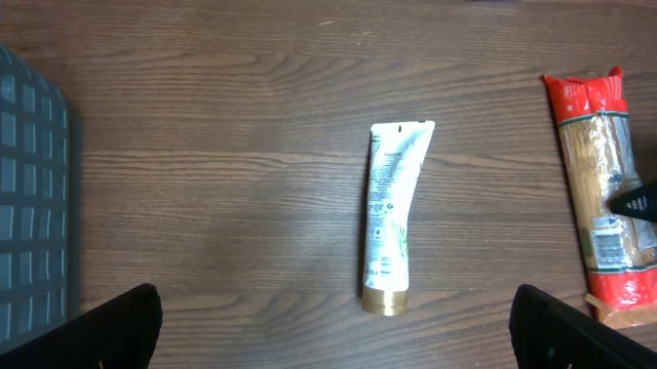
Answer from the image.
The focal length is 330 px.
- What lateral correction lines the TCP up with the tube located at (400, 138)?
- 79 mm to the right.
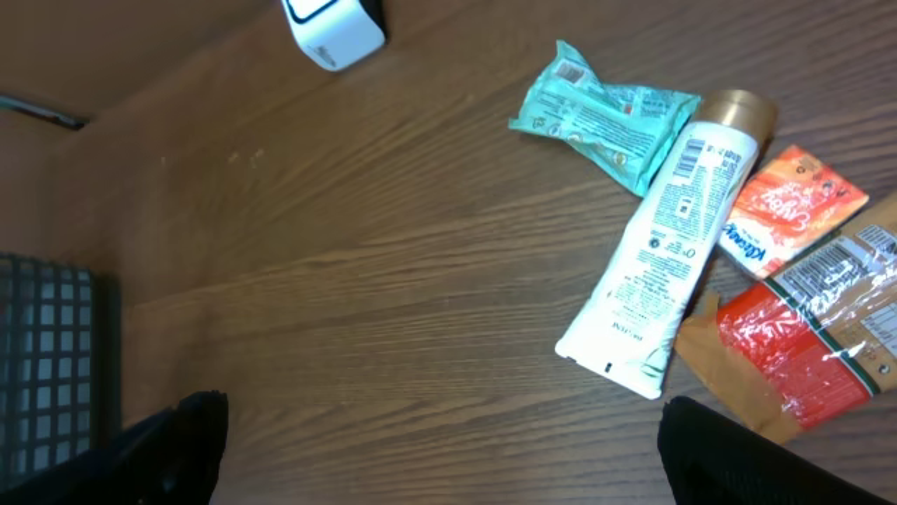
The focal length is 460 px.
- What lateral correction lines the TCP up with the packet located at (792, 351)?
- 199 mm to the right.
